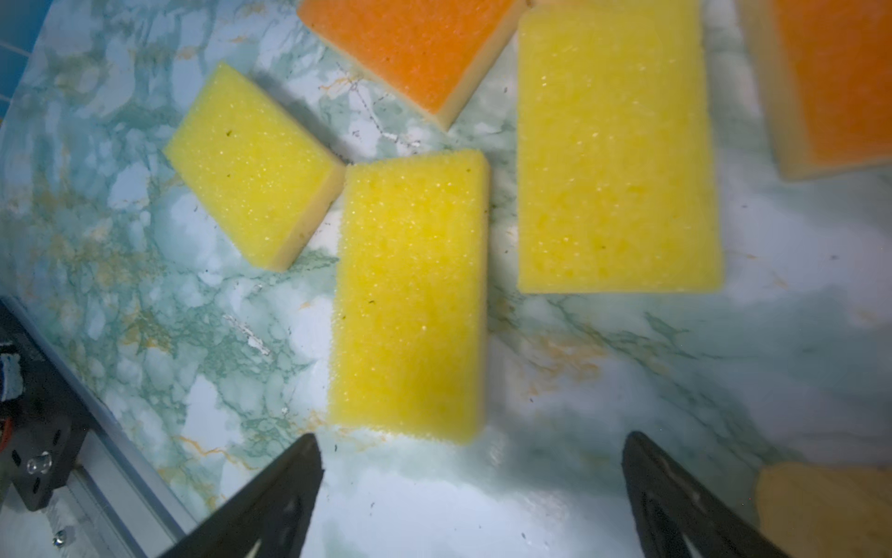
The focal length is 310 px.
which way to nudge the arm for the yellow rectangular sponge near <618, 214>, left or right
right
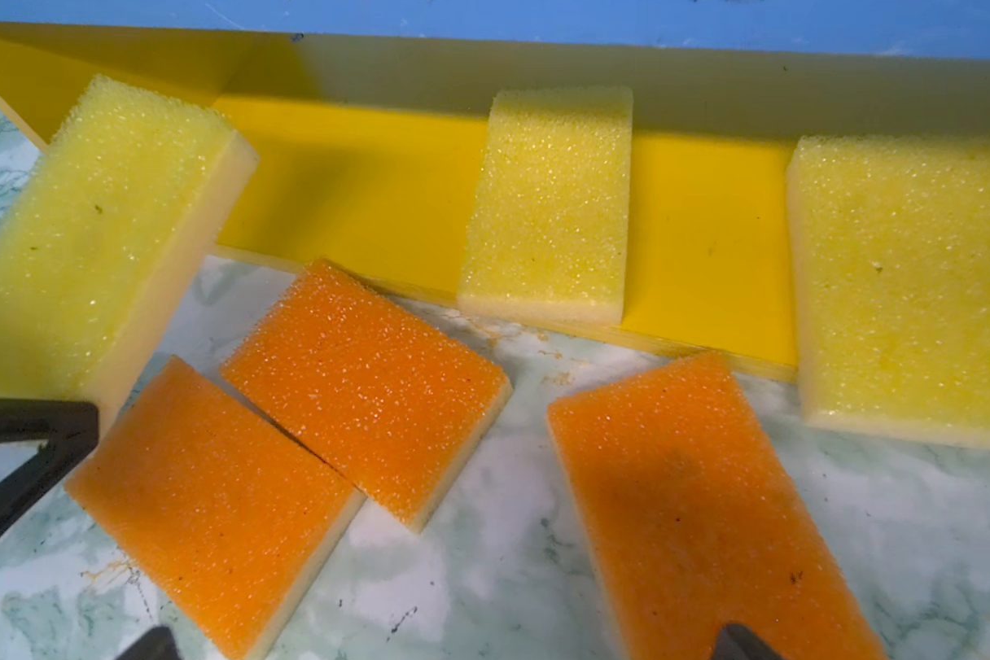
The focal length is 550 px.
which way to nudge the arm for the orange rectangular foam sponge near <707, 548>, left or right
right
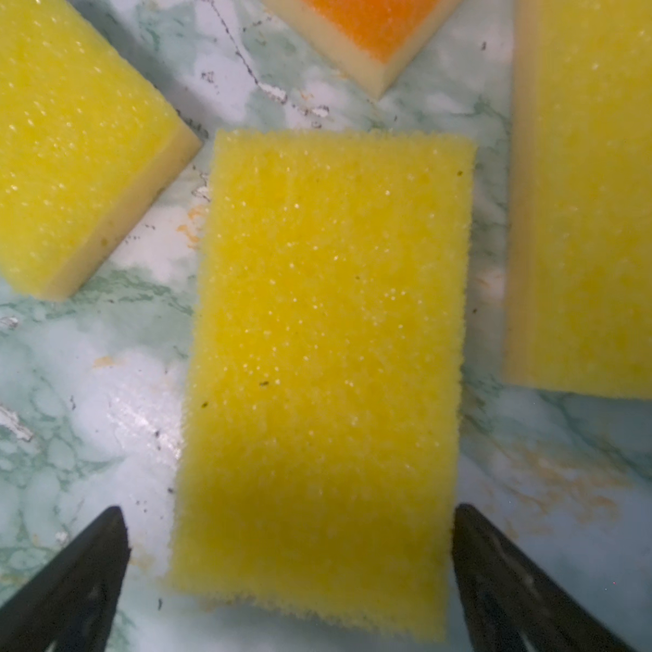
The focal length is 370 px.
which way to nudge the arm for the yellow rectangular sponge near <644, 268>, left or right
right
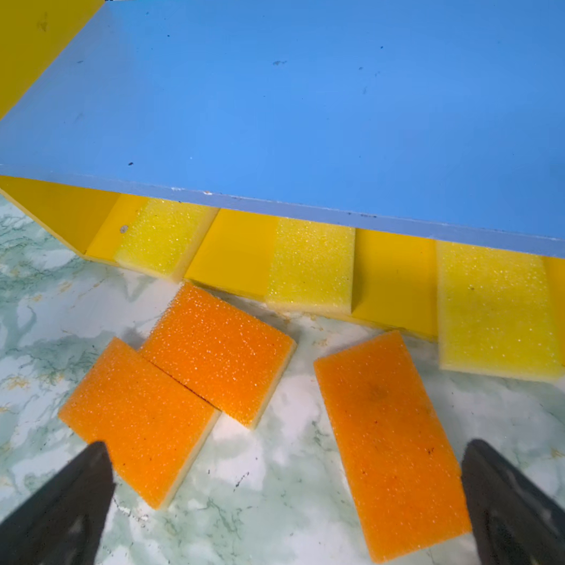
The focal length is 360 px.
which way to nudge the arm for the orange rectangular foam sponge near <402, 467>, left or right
right
